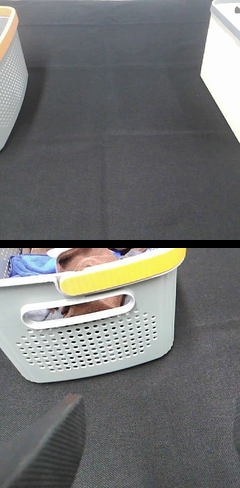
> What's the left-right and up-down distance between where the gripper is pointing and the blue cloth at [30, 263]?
left 8.0 inches and up 0.5 inches
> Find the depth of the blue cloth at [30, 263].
19.2 inches
